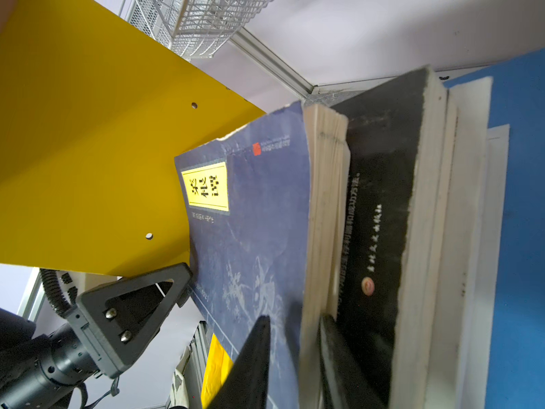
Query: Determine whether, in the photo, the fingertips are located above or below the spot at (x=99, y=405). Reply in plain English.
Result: The fingertips appear above the spot at (x=99, y=405) in the photo.
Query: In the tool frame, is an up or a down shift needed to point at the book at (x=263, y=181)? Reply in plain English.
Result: In the tool frame, pointing straight at the book at (x=263, y=181) requires the gripper to move up.
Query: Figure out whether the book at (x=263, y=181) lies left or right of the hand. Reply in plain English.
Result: In the photo, the book at (x=263, y=181) is found to the left of the gripper.
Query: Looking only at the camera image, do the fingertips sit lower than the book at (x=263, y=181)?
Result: Yes.
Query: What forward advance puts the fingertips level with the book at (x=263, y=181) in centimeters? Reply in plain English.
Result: The fingertips would draw level with the book at (x=263, y=181) after a forward move of 3.6 cm.
